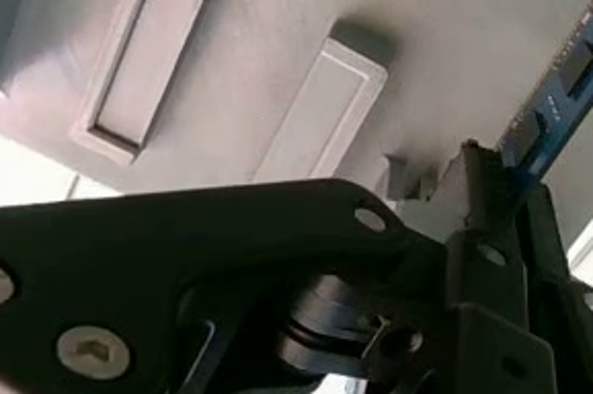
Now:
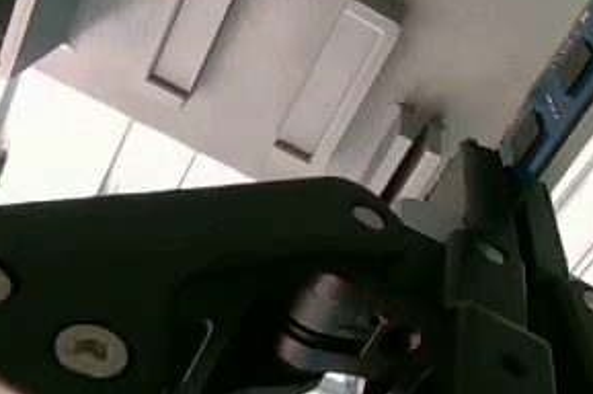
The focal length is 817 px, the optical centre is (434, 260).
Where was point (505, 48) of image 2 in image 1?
[512, 93]
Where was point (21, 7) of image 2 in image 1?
out of view
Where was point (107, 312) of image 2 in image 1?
on the gripper
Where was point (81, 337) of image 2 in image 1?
on the gripper
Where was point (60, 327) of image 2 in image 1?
on the gripper
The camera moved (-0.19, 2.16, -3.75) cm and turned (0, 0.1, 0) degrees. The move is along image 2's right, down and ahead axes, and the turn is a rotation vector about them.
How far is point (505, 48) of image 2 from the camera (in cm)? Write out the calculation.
Same point in image 1: (512, 93)
Lens distortion: small
With the camera's turn undone = (512, 93) rotated by (0, -0.1, 0) degrees = (511, 93)
Parallax in y = 93 - 48 = 45 px
Pixels from centre = 93 - 260 = -167 px
Depth = (focal length × move down - pixels from centre × move ahead) / parallax = (817 × 2.16 - (-167) × (-3.75)) / 45 = (1764.72 - 626.25) / 45 = 1138.47 / 45 = 25.3 cm
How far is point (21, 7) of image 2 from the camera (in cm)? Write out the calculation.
Same point in image 1: out of view, so can't triangulate
Depth ≈ 20.9 cm
